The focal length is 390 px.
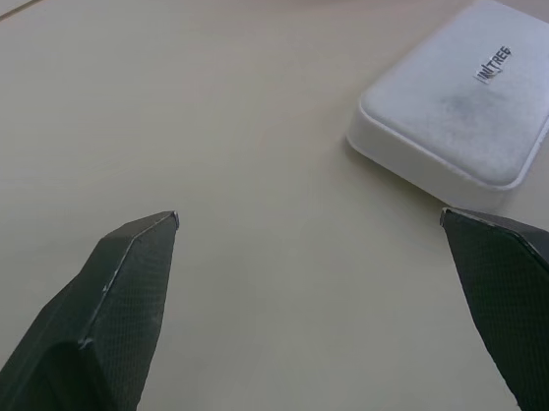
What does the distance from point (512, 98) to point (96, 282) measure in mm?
225

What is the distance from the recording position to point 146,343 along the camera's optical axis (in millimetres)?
75

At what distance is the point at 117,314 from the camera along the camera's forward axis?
0.064m

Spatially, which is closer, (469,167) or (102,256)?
(102,256)

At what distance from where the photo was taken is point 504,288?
0.076 meters

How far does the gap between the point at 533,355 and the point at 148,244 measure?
0.242 ft

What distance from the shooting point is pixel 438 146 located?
0.179 metres

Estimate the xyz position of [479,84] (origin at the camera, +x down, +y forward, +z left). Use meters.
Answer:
(-0.067, 0.211, -0.112)

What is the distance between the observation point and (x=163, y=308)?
8.9 cm

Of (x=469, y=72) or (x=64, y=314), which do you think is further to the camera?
(x=469, y=72)

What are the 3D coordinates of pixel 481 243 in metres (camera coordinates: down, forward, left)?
(0.008, 0.084, -0.044)

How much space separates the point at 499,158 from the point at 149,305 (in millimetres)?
168

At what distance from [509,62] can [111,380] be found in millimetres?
259

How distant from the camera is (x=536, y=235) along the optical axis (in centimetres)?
7.3

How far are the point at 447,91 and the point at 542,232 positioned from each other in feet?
0.489

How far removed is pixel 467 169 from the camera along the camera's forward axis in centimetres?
17.4

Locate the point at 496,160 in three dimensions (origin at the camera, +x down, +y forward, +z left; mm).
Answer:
(-20, 177, -101)

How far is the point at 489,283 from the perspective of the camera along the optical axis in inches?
3.16

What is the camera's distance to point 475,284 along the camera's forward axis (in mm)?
86

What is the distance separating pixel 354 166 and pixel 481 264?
11.9 cm
